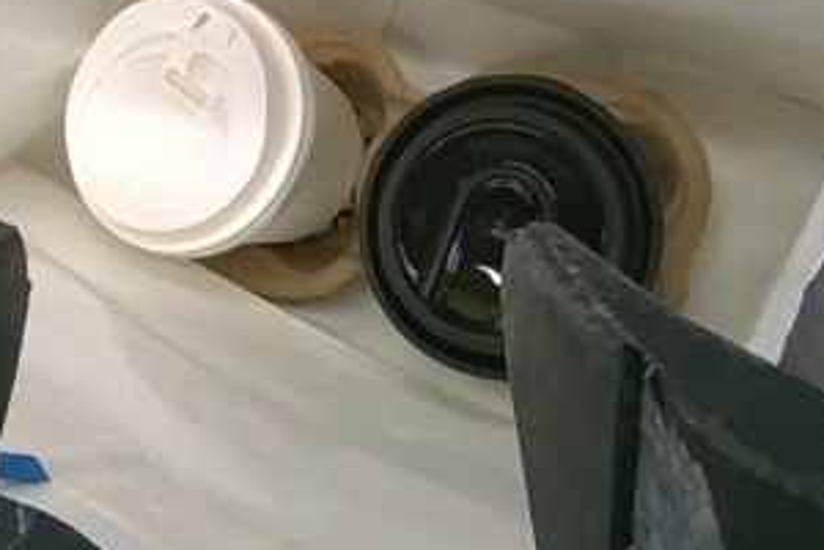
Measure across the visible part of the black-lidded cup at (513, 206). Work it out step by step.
Real size ≈ 8.7 cm
Edges: (376, 293), (630, 134)
Apparent size = √((630 - 376)² + (293 - 134)²) = 300 px
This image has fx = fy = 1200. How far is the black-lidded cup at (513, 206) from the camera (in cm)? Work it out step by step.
Distance from the camera = focal length × real size / apparent size = 1200 × 8.7 / 300 = 34.8 cm
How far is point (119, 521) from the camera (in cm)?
21.6
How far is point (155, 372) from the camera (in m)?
0.32
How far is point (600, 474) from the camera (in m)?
0.10
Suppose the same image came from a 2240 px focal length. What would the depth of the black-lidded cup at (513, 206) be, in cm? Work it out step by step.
Distance from the camera = focal length × real size / apparent size = 2240 × 8.7 / 300 = 65.0 cm
